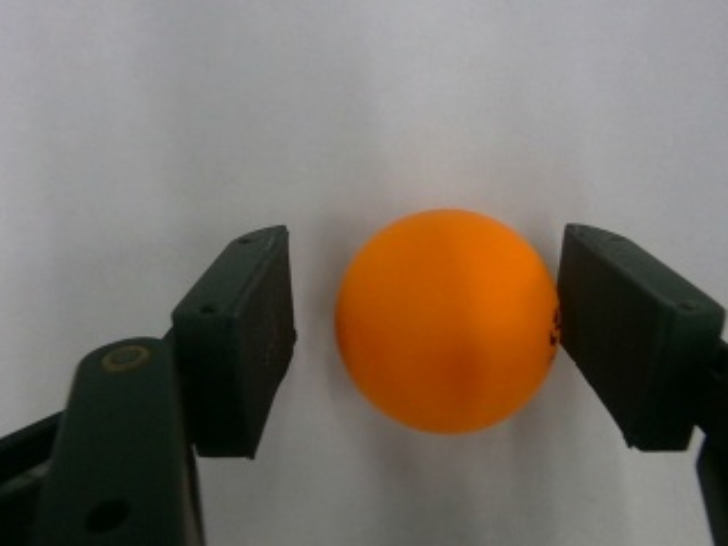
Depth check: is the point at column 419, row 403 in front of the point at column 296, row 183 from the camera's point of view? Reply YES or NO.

YES

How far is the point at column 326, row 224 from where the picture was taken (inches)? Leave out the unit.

4.4

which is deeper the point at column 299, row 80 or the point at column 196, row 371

point at column 299, row 80

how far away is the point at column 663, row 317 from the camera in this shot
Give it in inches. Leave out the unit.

2.5

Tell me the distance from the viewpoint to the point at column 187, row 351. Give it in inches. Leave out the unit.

2.7

